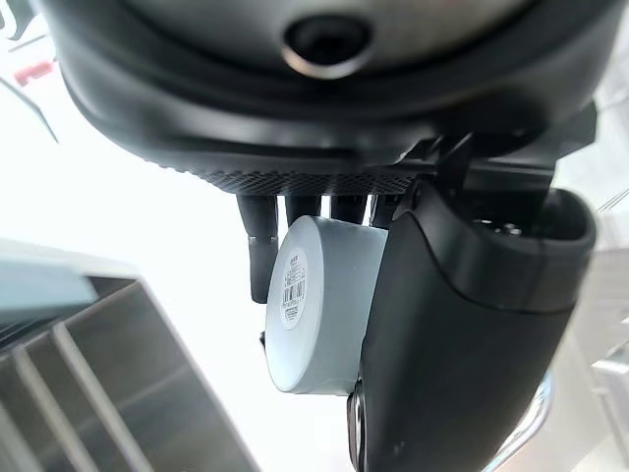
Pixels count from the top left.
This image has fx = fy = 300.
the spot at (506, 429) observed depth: 66 mm
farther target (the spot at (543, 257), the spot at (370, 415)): the spot at (370, 415)
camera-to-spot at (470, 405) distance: 63 mm
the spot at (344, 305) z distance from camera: 88 mm
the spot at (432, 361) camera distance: 62 mm
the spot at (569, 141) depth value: 54 mm
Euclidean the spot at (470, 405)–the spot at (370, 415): 25 mm
